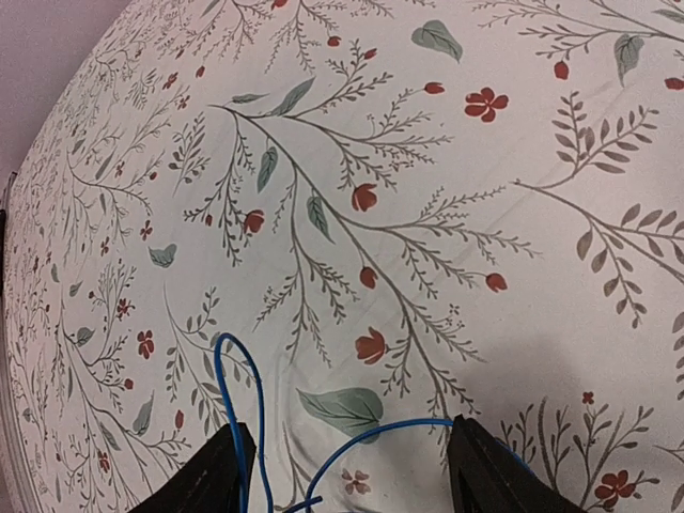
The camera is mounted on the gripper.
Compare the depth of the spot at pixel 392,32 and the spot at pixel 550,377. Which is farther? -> spot at pixel 392,32
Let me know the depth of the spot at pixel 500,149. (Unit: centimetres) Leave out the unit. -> 11.9
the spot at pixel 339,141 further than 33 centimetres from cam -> no
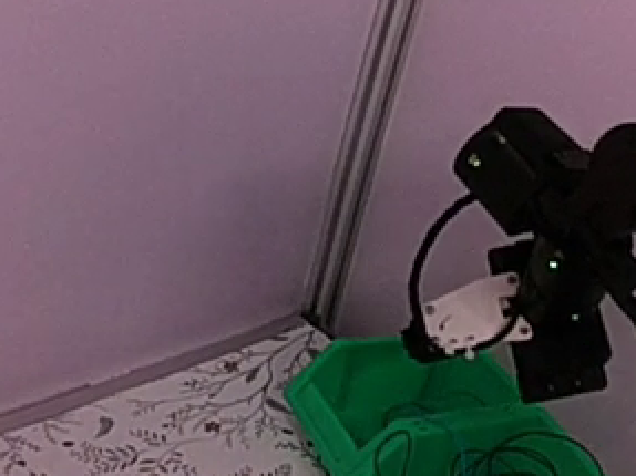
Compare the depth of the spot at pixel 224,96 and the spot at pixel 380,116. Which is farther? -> spot at pixel 380,116
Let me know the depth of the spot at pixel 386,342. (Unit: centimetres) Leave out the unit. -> 66.4
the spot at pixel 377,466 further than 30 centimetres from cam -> yes
